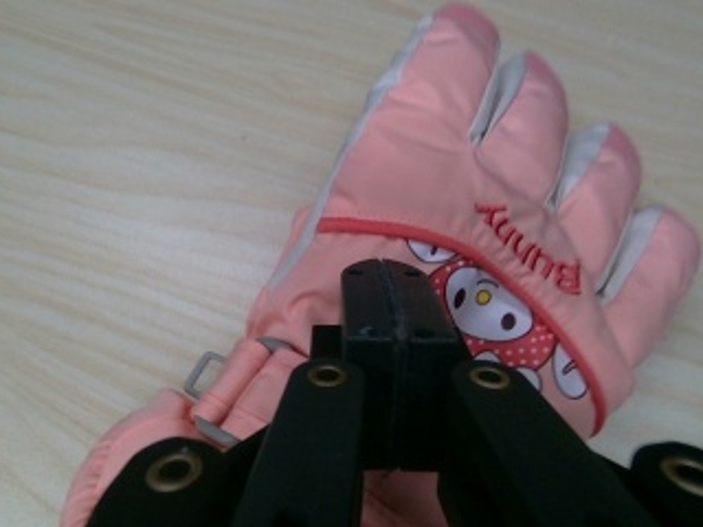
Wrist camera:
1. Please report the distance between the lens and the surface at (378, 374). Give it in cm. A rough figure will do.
approx. 8 cm
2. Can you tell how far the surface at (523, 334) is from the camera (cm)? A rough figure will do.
approx. 11 cm
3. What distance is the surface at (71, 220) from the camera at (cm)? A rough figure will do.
approx. 17 cm
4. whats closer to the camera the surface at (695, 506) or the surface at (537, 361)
the surface at (695, 506)
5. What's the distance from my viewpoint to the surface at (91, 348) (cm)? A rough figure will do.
approx. 15 cm
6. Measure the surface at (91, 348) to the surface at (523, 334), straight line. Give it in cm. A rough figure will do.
approx. 13 cm
